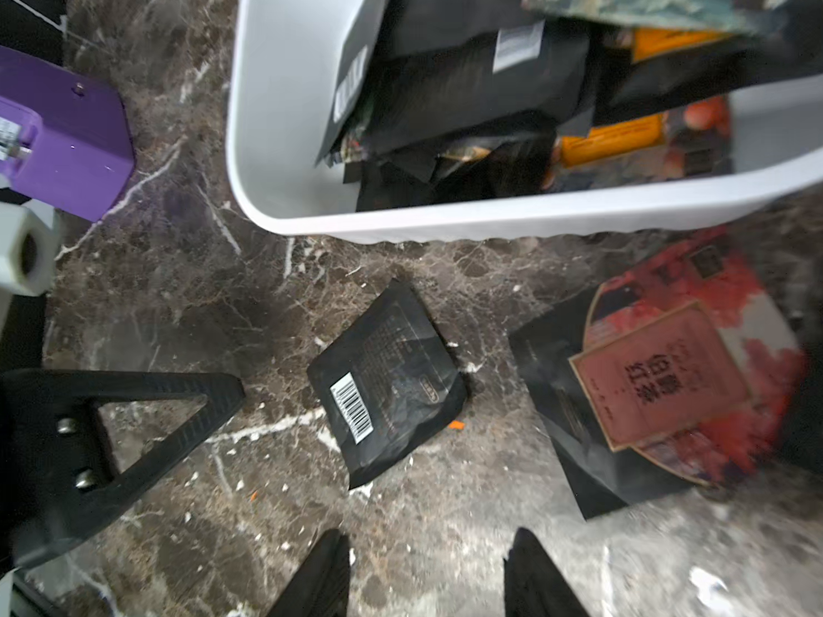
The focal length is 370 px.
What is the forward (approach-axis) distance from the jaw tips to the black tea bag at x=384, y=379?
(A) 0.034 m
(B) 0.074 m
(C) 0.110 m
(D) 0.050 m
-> (C) 0.110 m
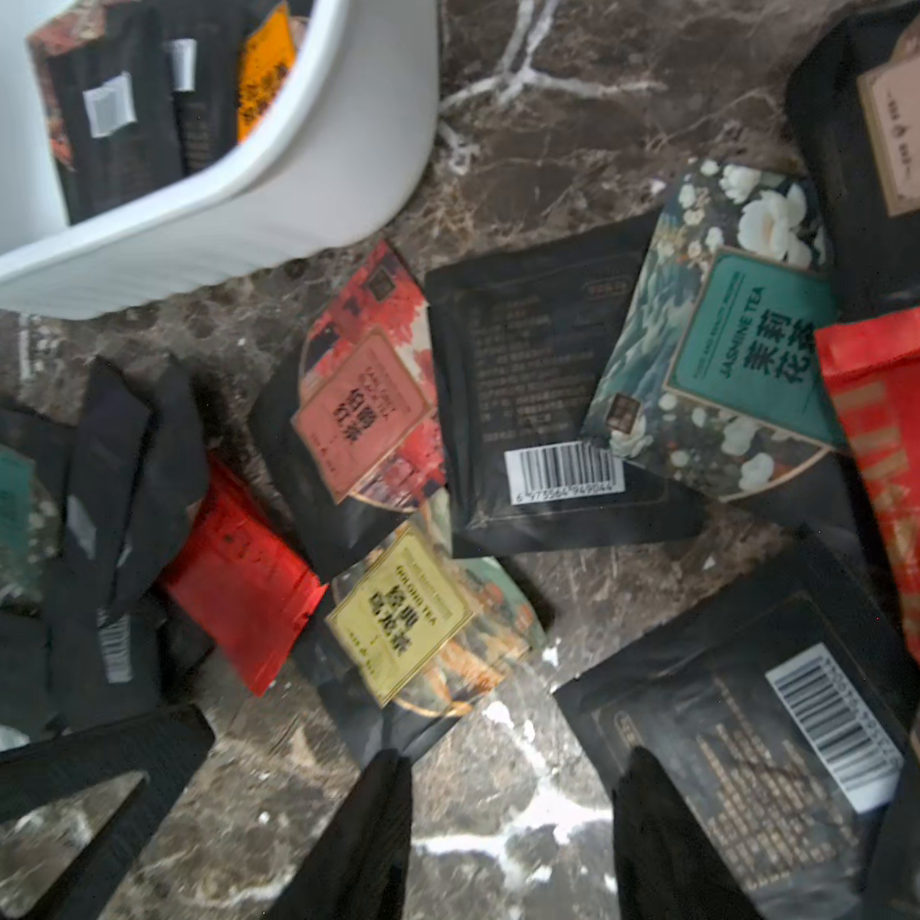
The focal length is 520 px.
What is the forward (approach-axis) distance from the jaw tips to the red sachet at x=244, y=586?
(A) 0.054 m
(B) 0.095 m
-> (B) 0.095 m
